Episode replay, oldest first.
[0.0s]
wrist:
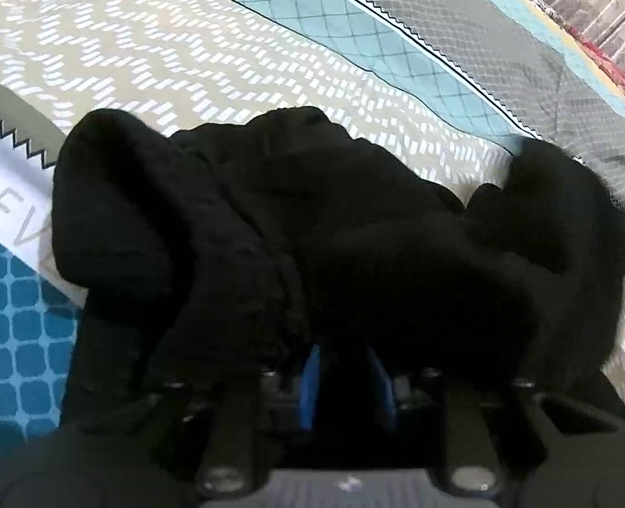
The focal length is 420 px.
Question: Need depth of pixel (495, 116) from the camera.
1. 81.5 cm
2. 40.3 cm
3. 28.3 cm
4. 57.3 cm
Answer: 2

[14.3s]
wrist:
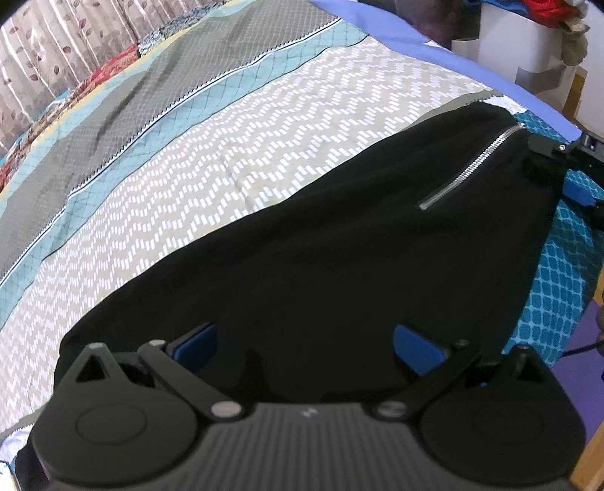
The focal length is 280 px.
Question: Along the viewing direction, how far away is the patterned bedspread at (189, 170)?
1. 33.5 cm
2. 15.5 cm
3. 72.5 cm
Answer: 1

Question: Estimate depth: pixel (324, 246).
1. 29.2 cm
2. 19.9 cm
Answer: 2

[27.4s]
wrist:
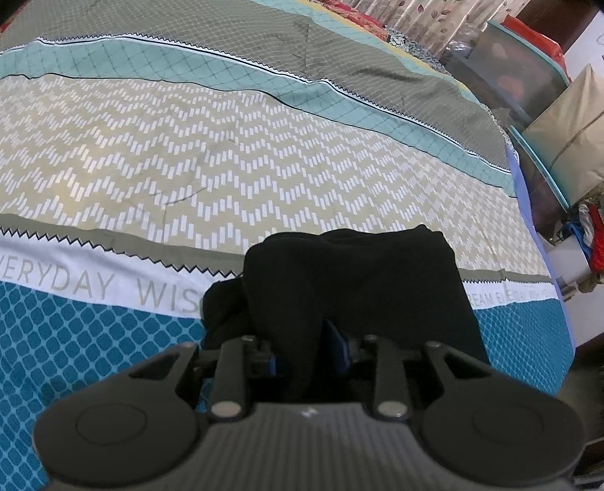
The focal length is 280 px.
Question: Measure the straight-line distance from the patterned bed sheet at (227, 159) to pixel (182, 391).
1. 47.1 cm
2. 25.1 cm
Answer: 2

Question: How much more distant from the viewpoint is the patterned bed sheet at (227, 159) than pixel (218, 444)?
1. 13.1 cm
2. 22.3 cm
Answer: 2

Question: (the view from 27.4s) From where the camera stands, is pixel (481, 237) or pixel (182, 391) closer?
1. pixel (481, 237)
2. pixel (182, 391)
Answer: 2

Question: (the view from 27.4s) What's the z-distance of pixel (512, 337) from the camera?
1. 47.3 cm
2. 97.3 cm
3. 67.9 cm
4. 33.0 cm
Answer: 4

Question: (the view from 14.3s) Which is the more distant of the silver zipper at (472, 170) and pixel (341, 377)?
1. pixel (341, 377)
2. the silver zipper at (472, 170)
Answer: 2

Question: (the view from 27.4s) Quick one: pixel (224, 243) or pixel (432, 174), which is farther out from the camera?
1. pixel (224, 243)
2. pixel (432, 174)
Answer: 2

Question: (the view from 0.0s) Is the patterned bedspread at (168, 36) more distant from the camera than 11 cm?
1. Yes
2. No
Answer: 1

